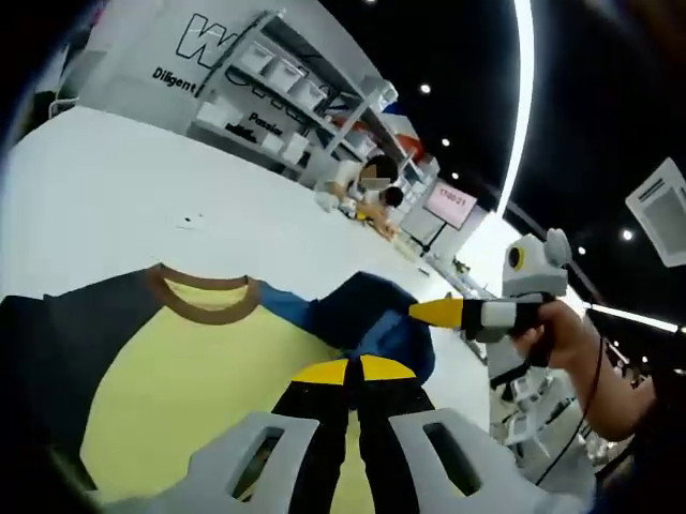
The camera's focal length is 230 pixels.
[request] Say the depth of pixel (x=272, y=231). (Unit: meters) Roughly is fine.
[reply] 0.45
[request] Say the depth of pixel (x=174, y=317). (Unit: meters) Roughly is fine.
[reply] 0.16
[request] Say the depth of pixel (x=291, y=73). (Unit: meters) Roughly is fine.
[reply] 1.47
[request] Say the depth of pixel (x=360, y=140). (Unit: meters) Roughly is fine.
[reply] 2.69
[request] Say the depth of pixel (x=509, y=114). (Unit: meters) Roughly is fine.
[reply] 2.03
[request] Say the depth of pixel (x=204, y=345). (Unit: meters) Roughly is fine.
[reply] 0.16
